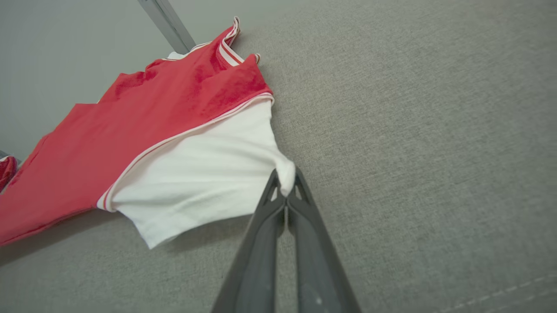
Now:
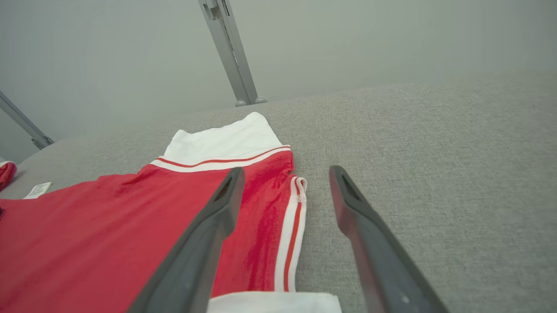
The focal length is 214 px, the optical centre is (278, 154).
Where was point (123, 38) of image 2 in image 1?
[70, 41]
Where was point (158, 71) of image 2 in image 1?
[111, 64]
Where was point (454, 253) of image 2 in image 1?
[311, 54]
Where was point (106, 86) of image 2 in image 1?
[67, 94]
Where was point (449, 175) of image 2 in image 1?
[315, 26]
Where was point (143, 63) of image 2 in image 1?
[95, 60]
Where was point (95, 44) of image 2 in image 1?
[45, 56]
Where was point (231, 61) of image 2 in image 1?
[173, 34]
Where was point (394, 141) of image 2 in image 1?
[286, 25]
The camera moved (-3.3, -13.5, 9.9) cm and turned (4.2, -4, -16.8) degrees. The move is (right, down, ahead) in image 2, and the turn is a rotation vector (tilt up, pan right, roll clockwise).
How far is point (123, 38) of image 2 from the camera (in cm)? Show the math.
In image 1: (70, 41)
Lens distortion: too large to triangulate
Depth ≈ 60.6 cm
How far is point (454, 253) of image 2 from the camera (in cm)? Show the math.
In image 1: (311, 54)
Lens distortion: too large to triangulate
Depth ≈ 12.9 cm
